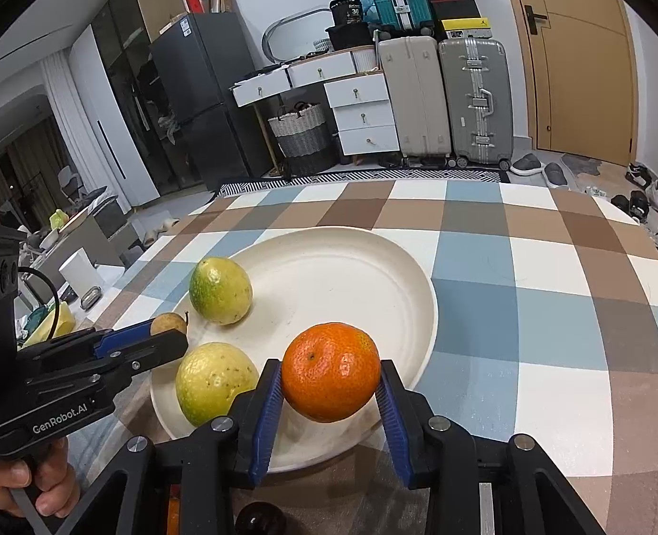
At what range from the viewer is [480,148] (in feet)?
4.95

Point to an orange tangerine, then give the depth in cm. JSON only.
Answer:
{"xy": [331, 372], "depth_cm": 10.2}

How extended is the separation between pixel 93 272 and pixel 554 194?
3.224 feet

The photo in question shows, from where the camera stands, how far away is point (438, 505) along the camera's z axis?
4.3 cm

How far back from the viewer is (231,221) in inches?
15.90

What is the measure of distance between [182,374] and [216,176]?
258.3cm

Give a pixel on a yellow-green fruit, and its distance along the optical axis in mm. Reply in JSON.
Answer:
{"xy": [214, 381], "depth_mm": 126}

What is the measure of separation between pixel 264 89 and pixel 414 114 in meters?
0.97

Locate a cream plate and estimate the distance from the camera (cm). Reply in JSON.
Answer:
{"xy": [354, 264], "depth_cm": 23.1}

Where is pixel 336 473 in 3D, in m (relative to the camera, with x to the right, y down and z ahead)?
(0.004, 0.102, 0.119)

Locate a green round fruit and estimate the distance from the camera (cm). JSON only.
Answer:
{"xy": [220, 290], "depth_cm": 19.3}

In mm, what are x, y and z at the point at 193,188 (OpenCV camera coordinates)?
(-1476, -898, 2881)

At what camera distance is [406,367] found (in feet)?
0.49

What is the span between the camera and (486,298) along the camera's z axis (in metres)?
0.18

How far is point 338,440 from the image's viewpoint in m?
0.12

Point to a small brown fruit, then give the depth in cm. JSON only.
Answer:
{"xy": [167, 323], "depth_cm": 17.6}

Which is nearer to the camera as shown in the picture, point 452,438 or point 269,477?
point 452,438

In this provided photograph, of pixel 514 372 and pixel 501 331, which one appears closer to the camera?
pixel 514 372

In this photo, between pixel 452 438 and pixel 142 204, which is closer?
pixel 452 438

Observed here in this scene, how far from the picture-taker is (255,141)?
6.986 feet

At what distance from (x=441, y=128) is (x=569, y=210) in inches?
61.31

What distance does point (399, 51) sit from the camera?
4.084ft
